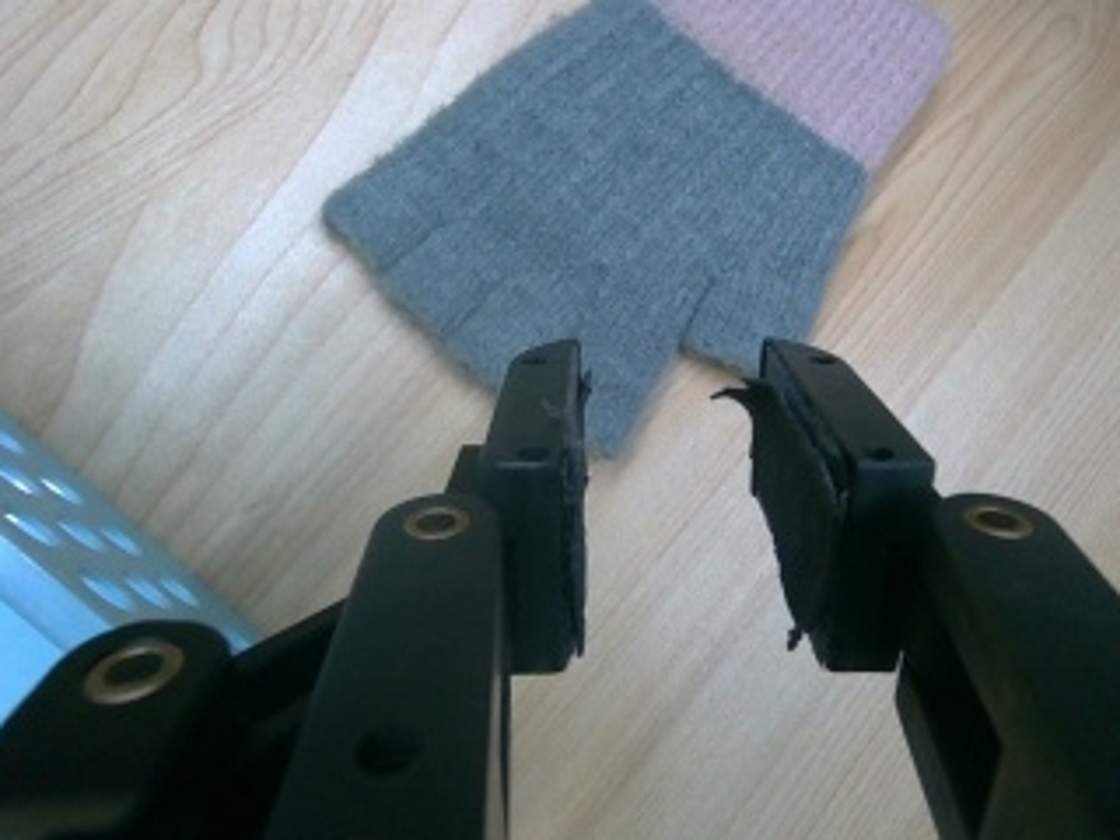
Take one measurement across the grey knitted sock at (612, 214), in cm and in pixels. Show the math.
Actual size ≈ 10.0 cm
Edges: (488, 74), (743, 362)
Apparent size = √((743 - 488)² + (362 - 74)²) = 385 px
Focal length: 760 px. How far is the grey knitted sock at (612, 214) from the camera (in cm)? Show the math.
Distance from the camera = focal length · actual size / apparent size = 760 · 10.0 / 385 = 19.7 cm
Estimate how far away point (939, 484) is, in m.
0.20
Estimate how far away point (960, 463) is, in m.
0.20
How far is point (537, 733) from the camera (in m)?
0.17
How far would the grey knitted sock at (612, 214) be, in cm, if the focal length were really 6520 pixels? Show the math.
Distance from the camera = focal length · actual size / apparent size = 6520 · 10.0 / 385 = 169.4 cm
